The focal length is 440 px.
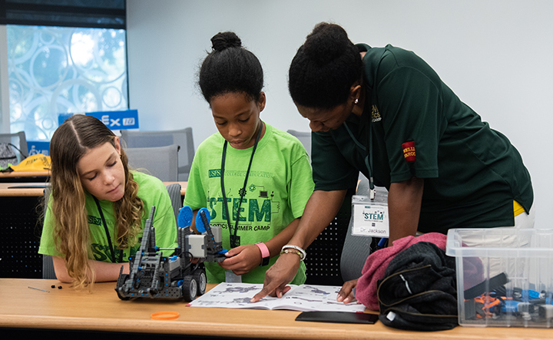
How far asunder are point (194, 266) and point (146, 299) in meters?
0.15

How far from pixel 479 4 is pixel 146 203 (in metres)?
4.16

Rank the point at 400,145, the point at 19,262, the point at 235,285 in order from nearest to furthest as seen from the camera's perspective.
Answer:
the point at 400,145
the point at 235,285
the point at 19,262

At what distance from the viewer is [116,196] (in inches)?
55.0

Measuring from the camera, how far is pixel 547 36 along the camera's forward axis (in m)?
4.08

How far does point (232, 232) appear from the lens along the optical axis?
1.48 m

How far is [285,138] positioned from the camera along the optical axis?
156 cm

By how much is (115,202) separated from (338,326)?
0.87 meters

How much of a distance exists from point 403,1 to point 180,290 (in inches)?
179

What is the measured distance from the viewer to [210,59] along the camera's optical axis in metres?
1.42

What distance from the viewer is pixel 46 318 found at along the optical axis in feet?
3.35

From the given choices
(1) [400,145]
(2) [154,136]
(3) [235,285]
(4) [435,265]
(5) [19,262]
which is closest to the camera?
(4) [435,265]

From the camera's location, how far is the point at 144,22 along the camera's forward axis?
6320mm

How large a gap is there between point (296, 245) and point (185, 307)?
0.36 m

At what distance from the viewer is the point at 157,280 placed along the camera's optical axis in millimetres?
1096

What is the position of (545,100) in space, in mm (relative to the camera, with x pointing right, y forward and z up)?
(2542, 4168, 653)

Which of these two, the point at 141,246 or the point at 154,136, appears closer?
the point at 141,246

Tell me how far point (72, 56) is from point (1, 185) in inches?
157

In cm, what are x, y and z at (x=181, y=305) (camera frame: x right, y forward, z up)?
(-24, 111, -34)

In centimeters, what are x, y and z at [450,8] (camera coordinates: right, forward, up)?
(177, 450, 165)

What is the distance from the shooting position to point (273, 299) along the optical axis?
1152 millimetres

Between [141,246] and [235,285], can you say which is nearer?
[141,246]
